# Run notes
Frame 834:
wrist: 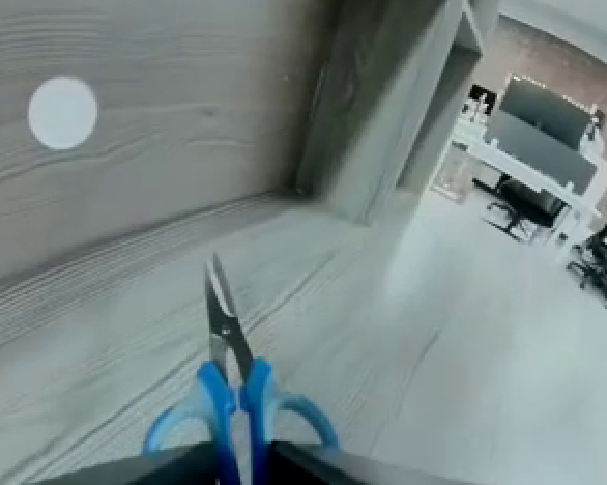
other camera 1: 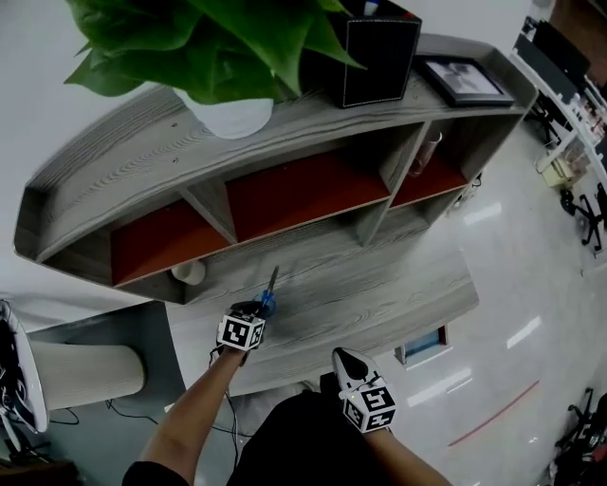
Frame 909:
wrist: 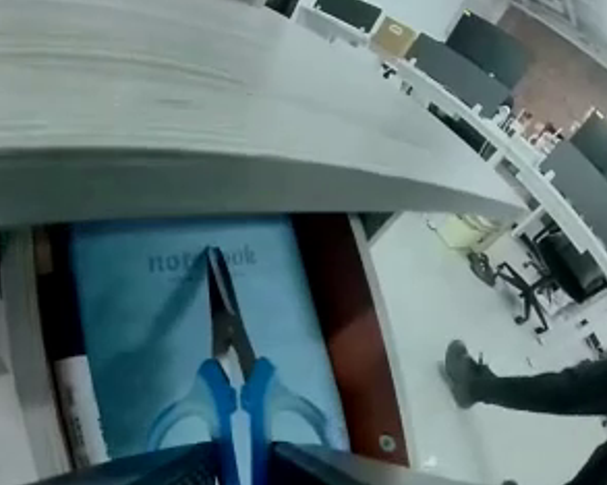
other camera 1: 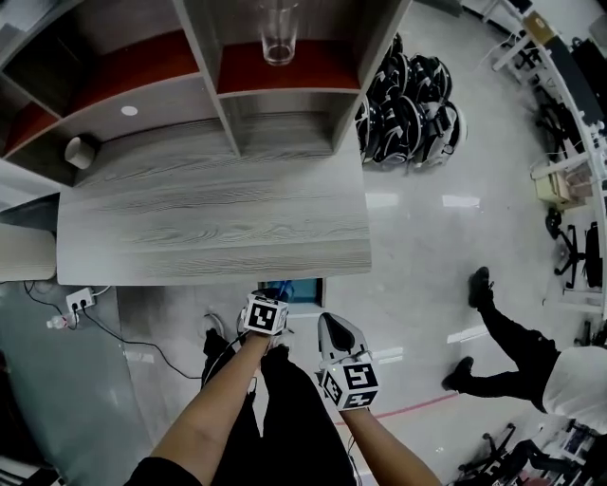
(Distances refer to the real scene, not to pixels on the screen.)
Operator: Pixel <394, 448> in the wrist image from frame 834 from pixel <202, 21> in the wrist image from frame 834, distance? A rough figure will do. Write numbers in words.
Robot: Thirty-three centimetres
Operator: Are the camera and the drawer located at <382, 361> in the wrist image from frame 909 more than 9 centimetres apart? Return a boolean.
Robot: True
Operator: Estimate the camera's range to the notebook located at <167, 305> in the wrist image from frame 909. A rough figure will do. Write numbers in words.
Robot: Fifteen centimetres
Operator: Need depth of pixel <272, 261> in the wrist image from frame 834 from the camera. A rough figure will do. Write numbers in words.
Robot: Twenty-eight centimetres
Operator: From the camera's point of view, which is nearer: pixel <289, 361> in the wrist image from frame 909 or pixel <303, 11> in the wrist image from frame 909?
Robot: Pixel <289, 361> in the wrist image from frame 909
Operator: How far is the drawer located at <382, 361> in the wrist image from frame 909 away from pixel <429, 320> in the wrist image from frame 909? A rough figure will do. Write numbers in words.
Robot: One hundred forty-seven centimetres
